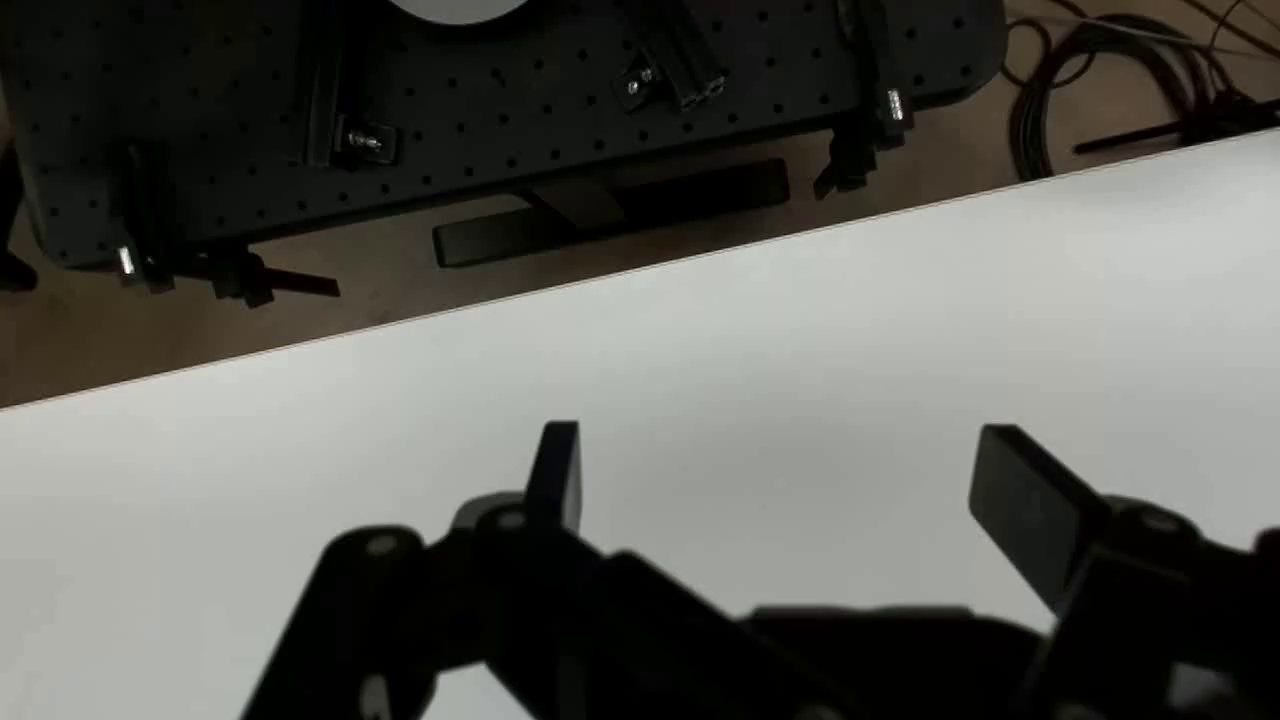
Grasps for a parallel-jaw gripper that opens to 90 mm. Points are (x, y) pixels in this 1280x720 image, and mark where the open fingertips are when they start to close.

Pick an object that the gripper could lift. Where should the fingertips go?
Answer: [[93, 206], [206, 257]]

